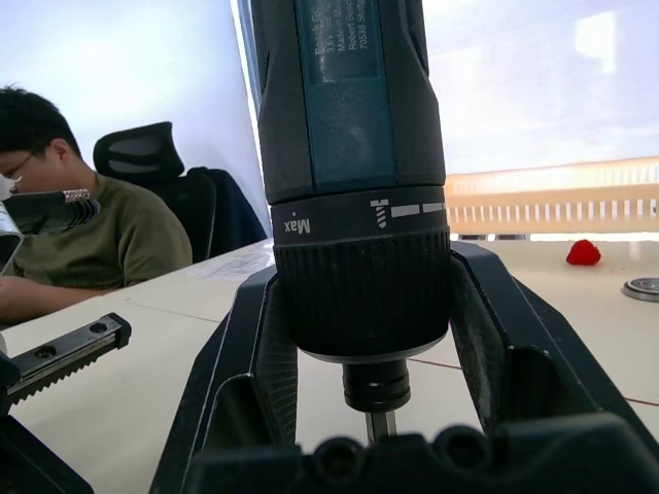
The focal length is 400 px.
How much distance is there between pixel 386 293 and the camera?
0.257 ft

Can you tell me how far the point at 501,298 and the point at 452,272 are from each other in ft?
0.060

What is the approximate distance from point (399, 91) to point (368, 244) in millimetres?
30

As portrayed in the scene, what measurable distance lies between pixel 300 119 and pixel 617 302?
0.423m

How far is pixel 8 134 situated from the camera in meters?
0.858

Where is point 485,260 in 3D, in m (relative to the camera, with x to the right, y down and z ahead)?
(0.030, 0.003, 0.078)

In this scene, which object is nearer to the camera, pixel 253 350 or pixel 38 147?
pixel 253 350

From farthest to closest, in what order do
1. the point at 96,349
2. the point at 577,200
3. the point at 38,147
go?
the point at 38,147
the point at 577,200
the point at 96,349

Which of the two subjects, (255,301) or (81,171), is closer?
(255,301)

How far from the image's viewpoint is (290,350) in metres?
0.086

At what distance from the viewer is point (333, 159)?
7.6 cm

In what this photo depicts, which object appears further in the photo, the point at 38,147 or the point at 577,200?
the point at 38,147

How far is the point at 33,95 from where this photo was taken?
3.005 feet

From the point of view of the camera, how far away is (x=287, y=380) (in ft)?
0.263

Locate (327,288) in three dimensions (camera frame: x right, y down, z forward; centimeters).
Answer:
(-0.1, 0.9, 7.9)

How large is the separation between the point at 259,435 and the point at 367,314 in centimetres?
2.9

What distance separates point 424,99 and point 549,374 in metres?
0.054

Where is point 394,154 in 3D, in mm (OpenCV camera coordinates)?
(12, -17, 76)

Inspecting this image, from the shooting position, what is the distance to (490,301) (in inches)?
2.64

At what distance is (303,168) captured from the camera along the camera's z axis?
7.7cm

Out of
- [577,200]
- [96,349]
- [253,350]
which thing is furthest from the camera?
[577,200]

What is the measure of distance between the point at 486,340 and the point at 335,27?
0.207 feet

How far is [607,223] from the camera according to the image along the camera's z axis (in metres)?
0.418
